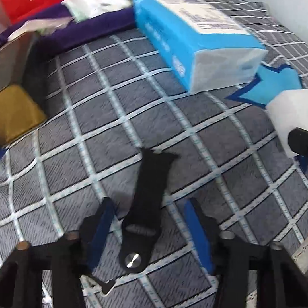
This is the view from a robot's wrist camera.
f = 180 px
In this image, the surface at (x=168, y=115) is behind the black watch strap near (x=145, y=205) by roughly 1.1 inches.
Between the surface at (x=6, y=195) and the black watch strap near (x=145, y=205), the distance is 5.3 inches.
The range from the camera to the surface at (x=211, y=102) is 6.1 inches.
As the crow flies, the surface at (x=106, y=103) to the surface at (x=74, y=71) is 2.9 inches.
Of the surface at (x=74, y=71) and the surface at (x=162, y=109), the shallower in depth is the surface at (x=162, y=109).
